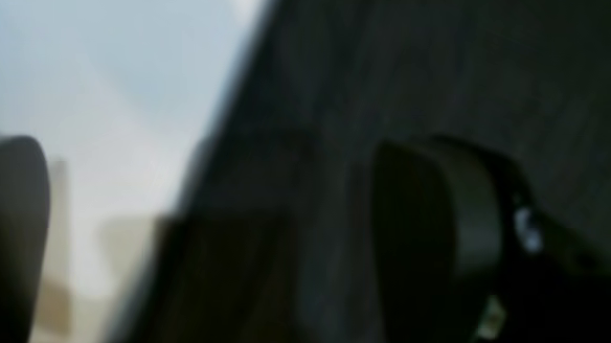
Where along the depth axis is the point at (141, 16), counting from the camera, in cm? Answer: The depth of the point at (141, 16) is 12.8 centimeters.
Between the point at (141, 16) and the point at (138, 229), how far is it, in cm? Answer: The point at (141, 16) lies at a distance from the point at (138, 229) of about 5.0 centimeters.
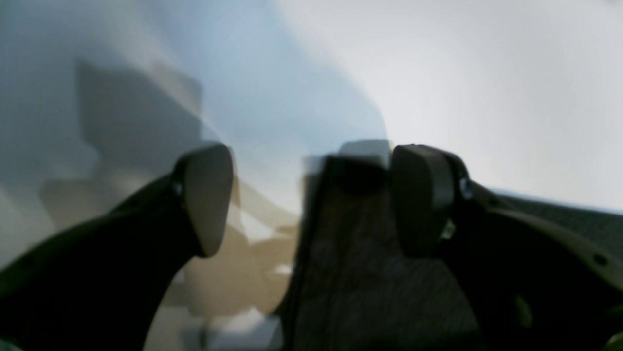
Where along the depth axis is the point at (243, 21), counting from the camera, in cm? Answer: The depth of the point at (243, 21) is 10.0 centimeters.
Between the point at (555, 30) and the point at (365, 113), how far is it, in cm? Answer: The point at (555, 30) lies at a distance from the point at (365, 113) of about 8.5 centimeters.
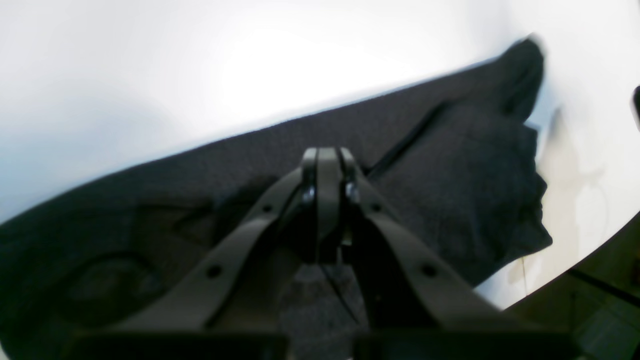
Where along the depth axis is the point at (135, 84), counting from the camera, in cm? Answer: The depth of the point at (135, 84) is 15.2 centimeters.
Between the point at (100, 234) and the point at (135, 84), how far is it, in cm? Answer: The point at (100, 234) lies at a distance from the point at (135, 84) of about 9.2 centimeters.
